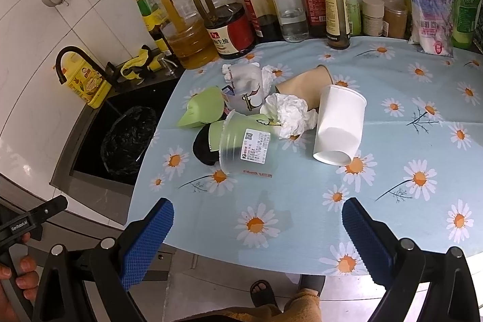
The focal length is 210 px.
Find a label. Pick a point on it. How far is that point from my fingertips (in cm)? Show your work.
Where the fingertips would meet: at (257, 200), depth ≈ 12.9 cm
Label: at (248, 144), depth ≈ 24.8 cm
Forward = object depth − fingertip depth = 24.8 − 12.9 = 11.9 cm
Right of the fingertips ≈ -0.9 cm
Down from the fingertips ≈ -3.6 cm
Distance = √(forward² + right² + down²) = √(11.9² + (-0.9)² + (-3.6)²) = 12.5 cm
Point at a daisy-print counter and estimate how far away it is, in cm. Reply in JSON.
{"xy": [411, 108], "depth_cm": 28.0}
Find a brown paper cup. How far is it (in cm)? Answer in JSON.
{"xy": [306, 86], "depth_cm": 30.3}
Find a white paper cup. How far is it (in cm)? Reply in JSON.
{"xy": [339, 125], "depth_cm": 24.6}
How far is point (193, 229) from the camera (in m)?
0.291
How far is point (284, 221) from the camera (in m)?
0.261
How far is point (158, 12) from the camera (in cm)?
41.8
